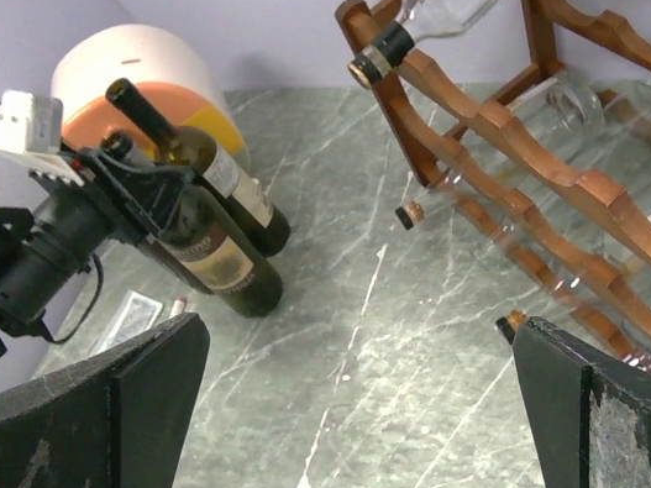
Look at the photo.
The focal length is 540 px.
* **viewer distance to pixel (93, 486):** 10 centimeters.
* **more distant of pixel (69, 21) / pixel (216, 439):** Pixel (69, 21).
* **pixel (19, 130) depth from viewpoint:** 41 centimeters.
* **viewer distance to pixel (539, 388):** 12 centimeters.
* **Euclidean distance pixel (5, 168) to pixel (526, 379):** 86 centimeters.
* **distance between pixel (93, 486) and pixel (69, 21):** 94 centimeters.
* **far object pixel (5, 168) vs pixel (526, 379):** Pixel (5, 168).
